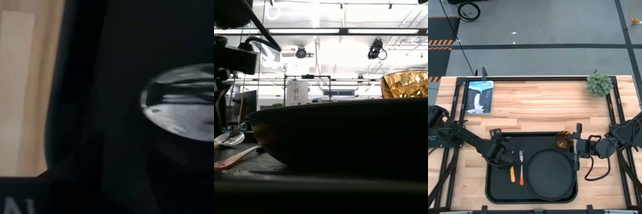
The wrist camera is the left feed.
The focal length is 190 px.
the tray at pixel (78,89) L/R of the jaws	Left.
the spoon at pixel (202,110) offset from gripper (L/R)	Right 0.043 m.
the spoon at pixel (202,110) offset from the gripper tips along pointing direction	0.005 m.
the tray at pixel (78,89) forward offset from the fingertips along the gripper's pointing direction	0.045 m.
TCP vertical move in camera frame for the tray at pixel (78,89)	Up.
